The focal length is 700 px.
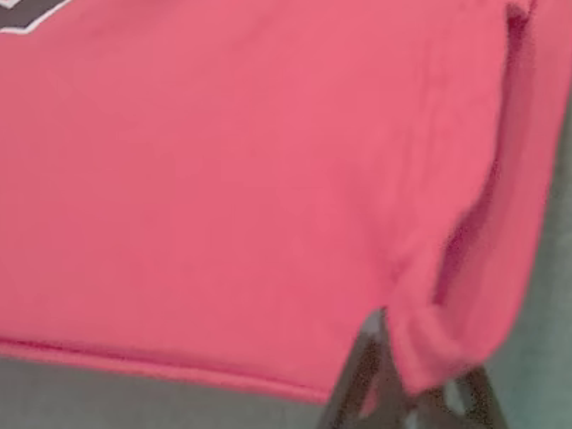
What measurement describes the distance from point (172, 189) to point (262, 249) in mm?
34

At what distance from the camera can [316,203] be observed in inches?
6.62

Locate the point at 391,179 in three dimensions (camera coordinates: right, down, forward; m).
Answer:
(0.025, -0.008, 0.163)

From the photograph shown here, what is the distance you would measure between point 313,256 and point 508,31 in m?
0.080

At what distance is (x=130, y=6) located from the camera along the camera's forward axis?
240mm

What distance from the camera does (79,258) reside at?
17.9cm

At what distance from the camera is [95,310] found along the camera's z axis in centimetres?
16.7

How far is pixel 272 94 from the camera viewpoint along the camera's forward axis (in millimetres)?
198

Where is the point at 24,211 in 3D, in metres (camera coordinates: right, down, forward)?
(-0.066, 0.000, 0.193)

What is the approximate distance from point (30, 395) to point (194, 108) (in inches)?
3.40

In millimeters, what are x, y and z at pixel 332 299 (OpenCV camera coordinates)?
(10, 18, 148)

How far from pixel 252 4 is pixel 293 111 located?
0.054 m

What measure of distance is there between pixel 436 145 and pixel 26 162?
0.114 m

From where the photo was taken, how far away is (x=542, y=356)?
14.4 centimetres

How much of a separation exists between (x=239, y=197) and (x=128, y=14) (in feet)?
0.305

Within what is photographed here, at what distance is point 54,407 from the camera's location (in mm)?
178

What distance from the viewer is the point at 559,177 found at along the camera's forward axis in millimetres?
166

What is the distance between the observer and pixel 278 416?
0.515 feet
